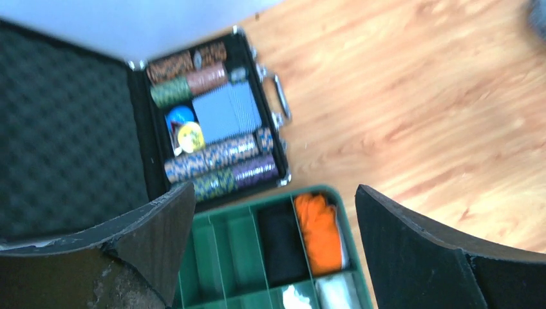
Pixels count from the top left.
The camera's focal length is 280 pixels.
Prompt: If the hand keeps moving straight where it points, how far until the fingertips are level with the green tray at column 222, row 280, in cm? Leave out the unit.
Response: 3.2

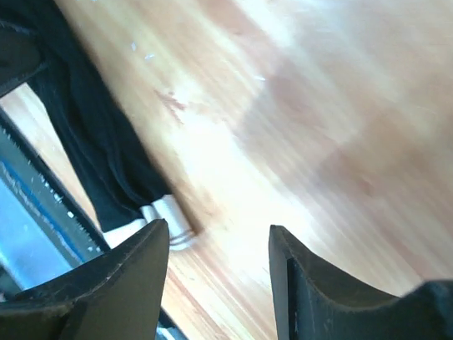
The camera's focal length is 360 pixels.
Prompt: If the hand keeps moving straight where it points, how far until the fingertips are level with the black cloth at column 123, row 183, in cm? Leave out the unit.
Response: 7.4

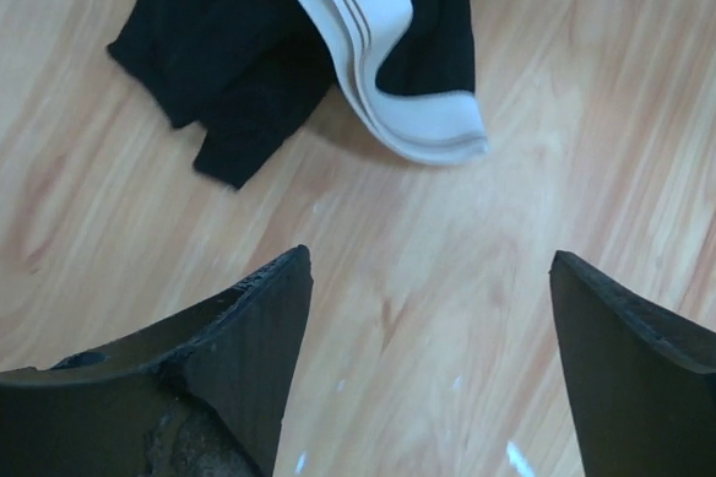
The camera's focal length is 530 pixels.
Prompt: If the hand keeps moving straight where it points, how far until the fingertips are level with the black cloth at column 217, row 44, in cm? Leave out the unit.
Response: 8.4

